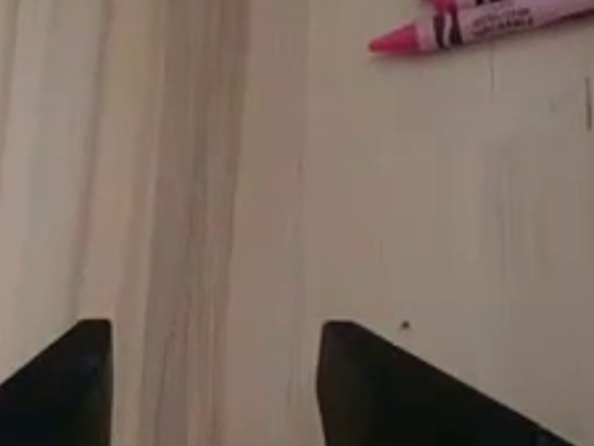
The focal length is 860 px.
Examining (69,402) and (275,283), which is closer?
(69,402)

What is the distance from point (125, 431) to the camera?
237mm

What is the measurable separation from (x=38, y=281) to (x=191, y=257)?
5.2 cm

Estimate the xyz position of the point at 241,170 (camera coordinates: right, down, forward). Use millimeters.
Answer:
(-17, -15, 249)

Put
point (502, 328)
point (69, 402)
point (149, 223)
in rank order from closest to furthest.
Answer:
point (69, 402) < point (502, 328) < point (149, 223)

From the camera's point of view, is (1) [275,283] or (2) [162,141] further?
(2) [162,141]

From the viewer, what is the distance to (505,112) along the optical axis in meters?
0.23

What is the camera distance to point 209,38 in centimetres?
26.5

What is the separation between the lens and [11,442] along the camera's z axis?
0.07m

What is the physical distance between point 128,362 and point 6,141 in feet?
0.30

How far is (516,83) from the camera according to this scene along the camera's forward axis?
0.766 ft

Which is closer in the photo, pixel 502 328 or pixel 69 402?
pixel 69 402

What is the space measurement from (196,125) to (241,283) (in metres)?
0.05

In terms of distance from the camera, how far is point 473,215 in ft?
0.74

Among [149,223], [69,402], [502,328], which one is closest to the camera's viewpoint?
[69,402]

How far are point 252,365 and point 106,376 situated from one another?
13.8 centimetres

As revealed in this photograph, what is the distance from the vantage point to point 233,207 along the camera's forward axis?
0.25 meters

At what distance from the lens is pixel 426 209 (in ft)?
0.76

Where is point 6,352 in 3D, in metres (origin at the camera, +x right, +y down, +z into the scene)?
(-0.090, 0.040, 0.255)

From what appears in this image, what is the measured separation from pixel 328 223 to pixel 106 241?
6.8 cm

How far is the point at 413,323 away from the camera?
0.734ft

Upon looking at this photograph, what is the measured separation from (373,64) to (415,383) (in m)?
0.17

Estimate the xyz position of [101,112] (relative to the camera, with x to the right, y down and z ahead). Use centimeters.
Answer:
(-6.3, -3.6, 26.9)
